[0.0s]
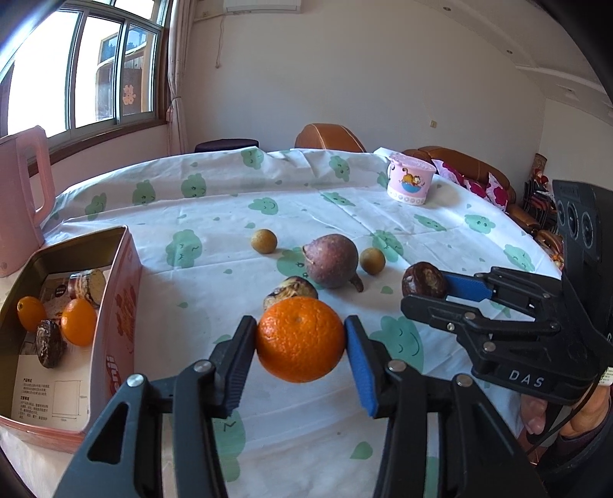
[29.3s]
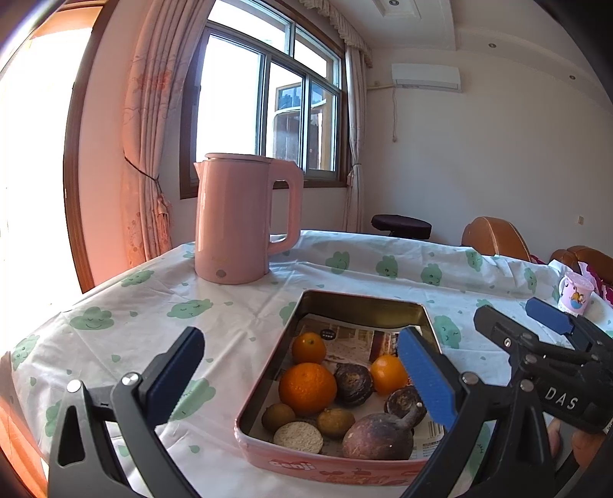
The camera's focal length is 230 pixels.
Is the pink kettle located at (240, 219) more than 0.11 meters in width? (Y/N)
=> Y
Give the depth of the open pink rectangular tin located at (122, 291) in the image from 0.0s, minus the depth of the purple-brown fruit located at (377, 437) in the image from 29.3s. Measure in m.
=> 0.044 meters
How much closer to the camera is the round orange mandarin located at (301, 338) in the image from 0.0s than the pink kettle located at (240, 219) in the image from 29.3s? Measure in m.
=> 0.261 meters
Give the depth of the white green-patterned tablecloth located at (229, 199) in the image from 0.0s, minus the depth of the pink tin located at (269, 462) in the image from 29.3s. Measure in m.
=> 0.246 meters
